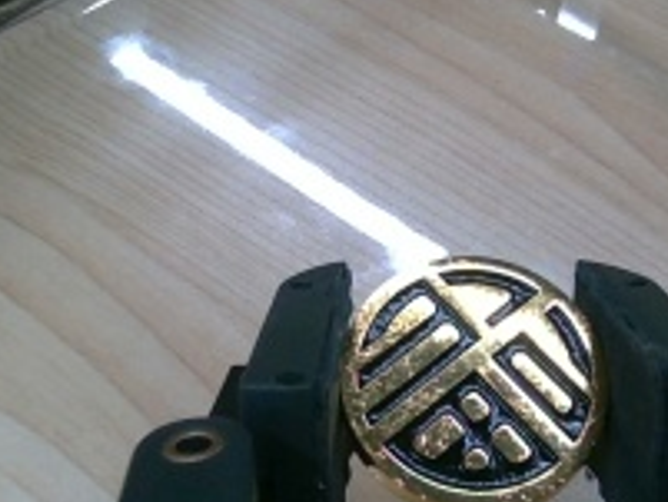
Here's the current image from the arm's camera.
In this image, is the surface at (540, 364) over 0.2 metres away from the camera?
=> nope
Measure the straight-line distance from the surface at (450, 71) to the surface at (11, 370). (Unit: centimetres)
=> ~12.3 centimetres
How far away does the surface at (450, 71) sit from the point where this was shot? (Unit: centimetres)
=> ~18.6 centimetres
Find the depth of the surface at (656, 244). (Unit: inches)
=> ~6.2 inches
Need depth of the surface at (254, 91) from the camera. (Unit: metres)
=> ~0.187 metres
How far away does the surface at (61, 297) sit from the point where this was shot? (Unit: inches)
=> ~6.4 inches
